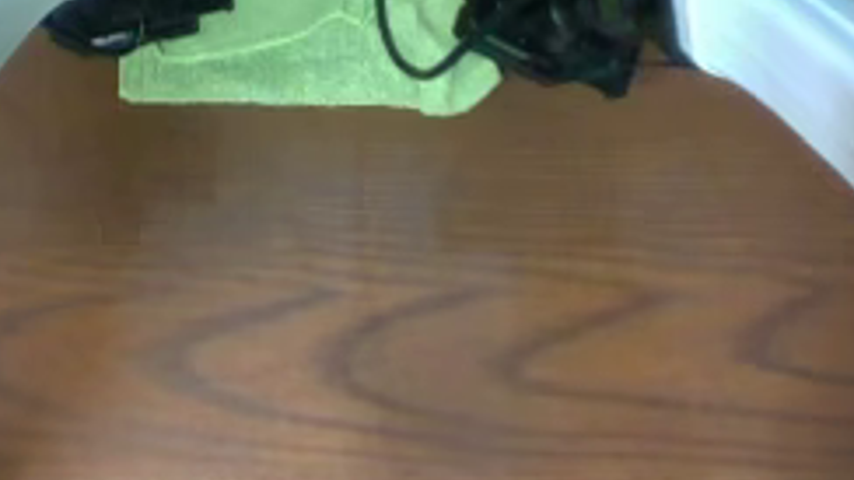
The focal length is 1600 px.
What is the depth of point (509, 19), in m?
0.834
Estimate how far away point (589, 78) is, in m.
0.848
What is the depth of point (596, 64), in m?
0.851
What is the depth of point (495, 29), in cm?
83.0
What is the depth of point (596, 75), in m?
0.850
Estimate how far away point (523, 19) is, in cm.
83.7
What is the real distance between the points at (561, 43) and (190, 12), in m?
0.197
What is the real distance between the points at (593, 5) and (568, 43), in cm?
4.2
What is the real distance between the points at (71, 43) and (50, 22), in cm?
1.6
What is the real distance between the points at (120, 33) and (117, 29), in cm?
0.3
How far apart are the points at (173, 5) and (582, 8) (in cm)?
21.9
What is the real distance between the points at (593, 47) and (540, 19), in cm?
3.2
